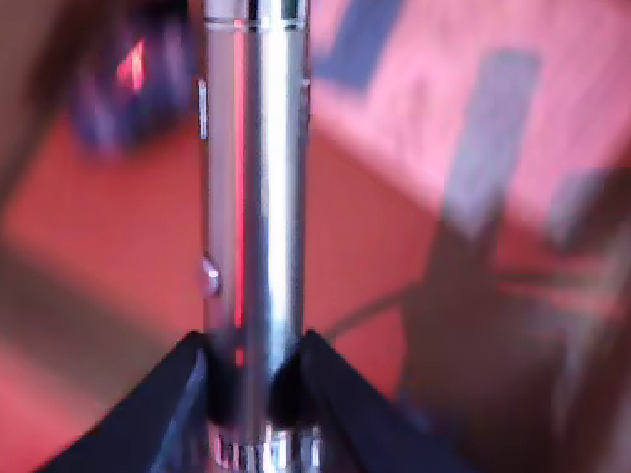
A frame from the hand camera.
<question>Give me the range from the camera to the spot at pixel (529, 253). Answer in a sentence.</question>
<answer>It's roughly 251 millimeters from the lens.</answer>
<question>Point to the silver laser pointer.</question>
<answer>(255, 178)</answer>
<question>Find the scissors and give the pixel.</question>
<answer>I don't see any scissors in this image.</answer>
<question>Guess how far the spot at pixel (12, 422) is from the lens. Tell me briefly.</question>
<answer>Looks like 257 millimeters.</answer>
